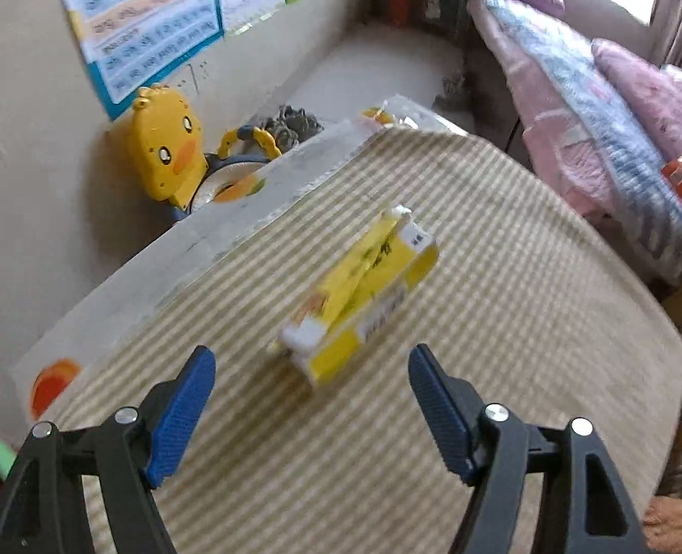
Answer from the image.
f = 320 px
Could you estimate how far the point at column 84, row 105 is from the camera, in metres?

0.321 metres.

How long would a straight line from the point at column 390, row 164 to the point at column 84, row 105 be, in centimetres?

46.8 centimetres.

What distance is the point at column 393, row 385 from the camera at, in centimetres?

19.4 centimetres.

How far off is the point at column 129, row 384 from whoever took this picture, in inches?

6.9 inches.

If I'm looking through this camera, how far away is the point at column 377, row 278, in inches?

7.1 inches.

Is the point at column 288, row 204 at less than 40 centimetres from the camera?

Yes.

